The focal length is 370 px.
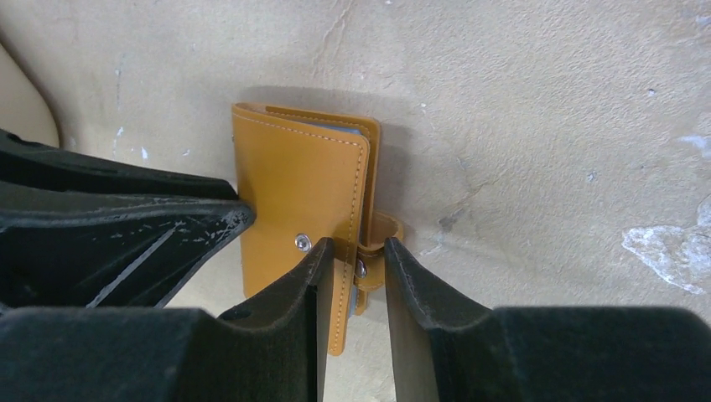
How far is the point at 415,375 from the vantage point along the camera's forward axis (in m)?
0.068

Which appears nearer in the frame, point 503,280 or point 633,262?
point 633,262

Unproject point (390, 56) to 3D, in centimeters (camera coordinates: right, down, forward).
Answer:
(1.1, -6.0, 14.4)

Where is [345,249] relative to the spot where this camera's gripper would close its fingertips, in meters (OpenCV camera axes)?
(-0.005, 0.003, 0.005)

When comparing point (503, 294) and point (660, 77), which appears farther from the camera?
point (503, 294)

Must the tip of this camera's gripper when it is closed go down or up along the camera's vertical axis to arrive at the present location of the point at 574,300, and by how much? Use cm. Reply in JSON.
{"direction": "down", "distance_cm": 2.3}

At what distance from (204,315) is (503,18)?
13.3cm

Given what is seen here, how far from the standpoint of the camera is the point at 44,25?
21.9 centimetres

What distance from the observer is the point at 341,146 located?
0.139 m

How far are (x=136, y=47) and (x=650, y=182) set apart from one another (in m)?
0.246

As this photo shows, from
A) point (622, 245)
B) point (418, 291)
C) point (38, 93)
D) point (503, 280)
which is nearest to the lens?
point (418, 291)

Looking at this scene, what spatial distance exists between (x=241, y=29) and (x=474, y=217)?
135 mm

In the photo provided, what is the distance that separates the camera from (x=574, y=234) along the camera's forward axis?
139 millimetres

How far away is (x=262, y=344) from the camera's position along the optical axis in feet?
0.154

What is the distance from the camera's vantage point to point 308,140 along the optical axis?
145 mm

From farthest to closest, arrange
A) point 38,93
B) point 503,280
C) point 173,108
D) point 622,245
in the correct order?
point 38,93 > point 173,108 > point 503,280 > point 622,245

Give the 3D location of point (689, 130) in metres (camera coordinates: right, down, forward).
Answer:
(0.104, -0.025, 0.114)

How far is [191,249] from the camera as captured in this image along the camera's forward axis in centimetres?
15.3

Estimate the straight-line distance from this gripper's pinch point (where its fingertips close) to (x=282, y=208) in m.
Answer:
0.039

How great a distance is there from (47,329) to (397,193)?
5.46 inches

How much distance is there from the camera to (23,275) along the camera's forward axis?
11.3 centimetres

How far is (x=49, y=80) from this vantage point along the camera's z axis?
23.5 cm

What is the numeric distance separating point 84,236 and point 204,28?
11.1 centimetres

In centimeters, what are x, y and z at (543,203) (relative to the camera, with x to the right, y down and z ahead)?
(7.0, -0.1, 14.0)

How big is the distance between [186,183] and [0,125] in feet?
0.494

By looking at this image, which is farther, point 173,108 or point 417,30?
point 173,108

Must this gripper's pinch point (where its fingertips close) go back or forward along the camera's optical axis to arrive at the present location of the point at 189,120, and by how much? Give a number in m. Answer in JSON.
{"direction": "forward", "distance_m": 0.049}
